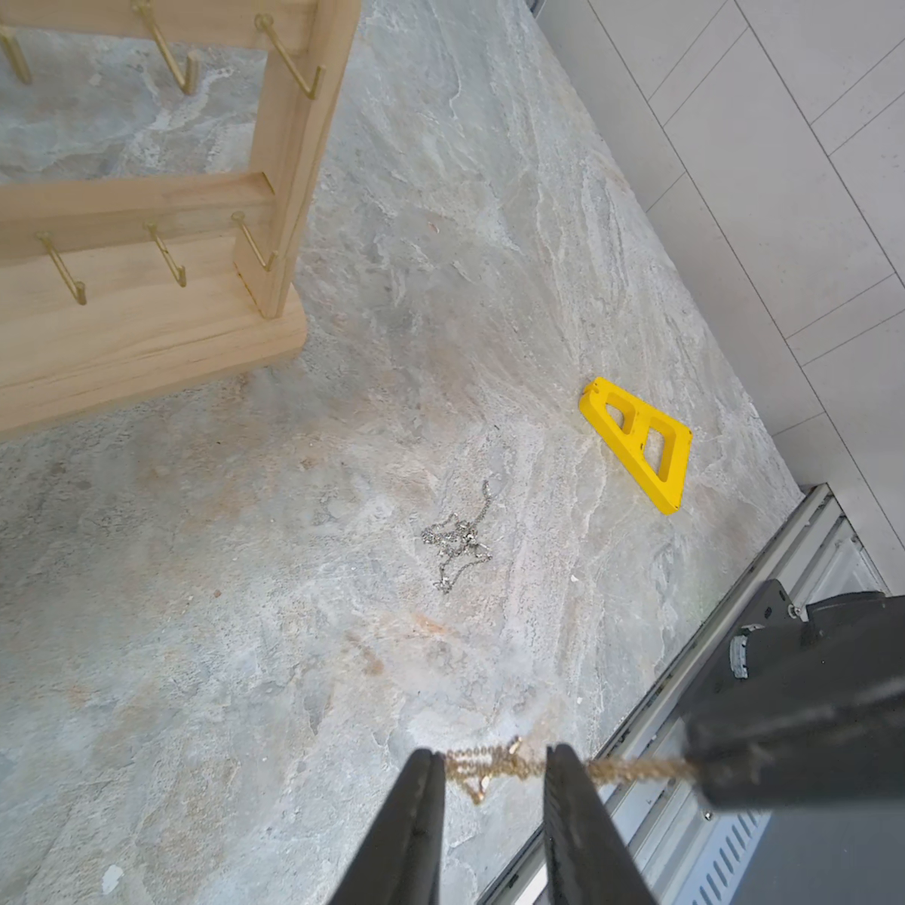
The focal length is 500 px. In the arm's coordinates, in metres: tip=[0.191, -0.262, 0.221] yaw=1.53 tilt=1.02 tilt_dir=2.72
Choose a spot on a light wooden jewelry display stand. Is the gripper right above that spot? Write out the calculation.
Light wooden jewelry display stand: at (27, 336)
Where the gripper would land: (284, 742)
Error right in the image ≈ -0.151 m
Error up in the image ≈ 0.169 m
Image right, in the arm's axes = (cos(yaw), sin(yaw)) = (cos(1.53), sin(1.53)) = (0.041, 0.999)
Image up, in the arm's axes = (-sin(yaw), cos(yaw)) = (-0.999, 0.041)
Move = error right · image right + error up · image up = -0.151 · (0.041, 0.999) + 0.169 · (-0.999, 0.041) = (-0.175, -0.144) m
Goal = tip + move = (0.191, -0.262) + (-0.175, -0.144) = (0.016, -0.406) m
Distance to move = √((-0.175)² + (-0.144)²) = 0.227 m
Lined up (within 0.02 m)? 0.227 ≥ 0.02, so no
